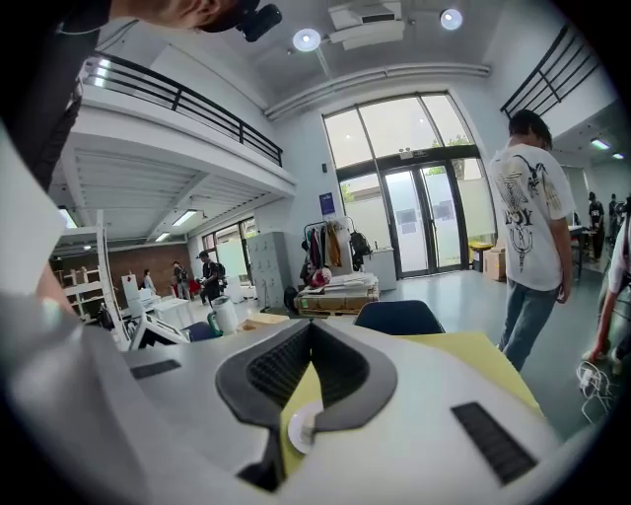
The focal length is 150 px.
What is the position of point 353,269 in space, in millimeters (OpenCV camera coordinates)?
(750, 399, 2782)

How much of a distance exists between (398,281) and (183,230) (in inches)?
281.54

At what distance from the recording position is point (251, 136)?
8.186 feet

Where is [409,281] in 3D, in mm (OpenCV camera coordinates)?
(1959, 672, 2719)

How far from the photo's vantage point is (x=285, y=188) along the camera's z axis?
10.162 ft

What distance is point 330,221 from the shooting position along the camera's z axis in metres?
2.841

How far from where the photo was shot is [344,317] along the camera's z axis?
75.76 inches

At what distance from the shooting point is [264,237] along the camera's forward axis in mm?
3376

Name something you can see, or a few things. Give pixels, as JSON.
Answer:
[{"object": "plate", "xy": [301, 426]}]

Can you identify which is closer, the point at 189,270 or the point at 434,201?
the point at 434,201

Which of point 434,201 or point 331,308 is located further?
point 434,201

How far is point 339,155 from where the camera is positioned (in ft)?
10.569

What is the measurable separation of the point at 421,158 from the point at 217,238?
6657 mm

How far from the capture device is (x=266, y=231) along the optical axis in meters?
3.866

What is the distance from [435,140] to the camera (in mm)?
2352

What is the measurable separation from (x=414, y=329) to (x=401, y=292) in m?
2.205

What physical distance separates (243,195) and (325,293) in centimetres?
306.5

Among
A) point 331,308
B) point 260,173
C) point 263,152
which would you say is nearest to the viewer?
point 331,308
